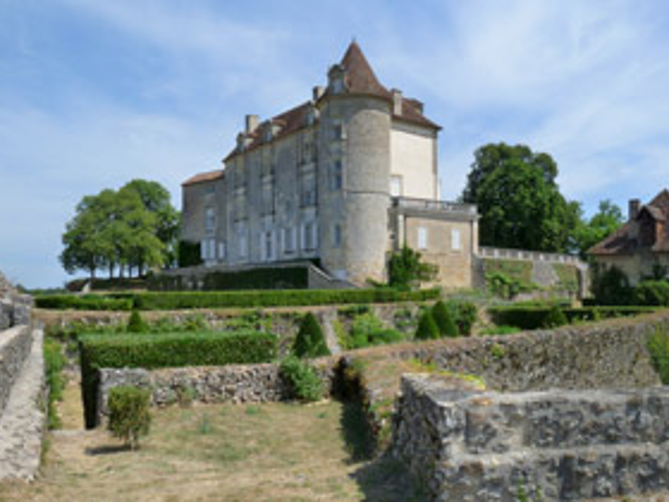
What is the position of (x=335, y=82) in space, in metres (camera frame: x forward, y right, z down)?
(42.87, -0.05, -8.39)

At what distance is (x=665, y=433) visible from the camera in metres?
7.10

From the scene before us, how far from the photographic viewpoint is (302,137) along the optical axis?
46.2 metres

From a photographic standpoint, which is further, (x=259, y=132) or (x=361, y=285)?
(x=259, y=132)

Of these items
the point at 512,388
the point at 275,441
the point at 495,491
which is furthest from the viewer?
the point at 512,388

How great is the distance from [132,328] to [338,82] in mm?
25094

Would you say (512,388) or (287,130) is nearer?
(512,388)

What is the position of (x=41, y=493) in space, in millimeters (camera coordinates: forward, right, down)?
(7494, -2656, 2198)

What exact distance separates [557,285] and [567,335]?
28.0 metres

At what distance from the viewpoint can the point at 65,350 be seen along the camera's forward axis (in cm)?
2050

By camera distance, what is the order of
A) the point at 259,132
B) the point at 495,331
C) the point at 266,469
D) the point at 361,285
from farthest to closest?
1. the point at 259,132
2. the point at 361,285
3. the point at 495,331
4. the point at 266,469

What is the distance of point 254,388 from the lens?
45.1 ft

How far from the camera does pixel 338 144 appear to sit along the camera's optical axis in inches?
1690

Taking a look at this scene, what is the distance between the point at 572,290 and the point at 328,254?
13502mm

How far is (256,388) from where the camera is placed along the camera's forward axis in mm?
13744

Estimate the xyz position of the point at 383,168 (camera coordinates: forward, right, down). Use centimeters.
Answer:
(4301, 230, -409)

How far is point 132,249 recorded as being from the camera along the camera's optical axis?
54.4m

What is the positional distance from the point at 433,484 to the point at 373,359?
7.49 m

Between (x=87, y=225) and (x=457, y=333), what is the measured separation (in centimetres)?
3514

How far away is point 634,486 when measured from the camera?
22.4 ft

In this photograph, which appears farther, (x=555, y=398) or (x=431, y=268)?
(x=431, y=268)

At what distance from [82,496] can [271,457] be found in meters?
2.89

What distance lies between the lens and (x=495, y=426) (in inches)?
263
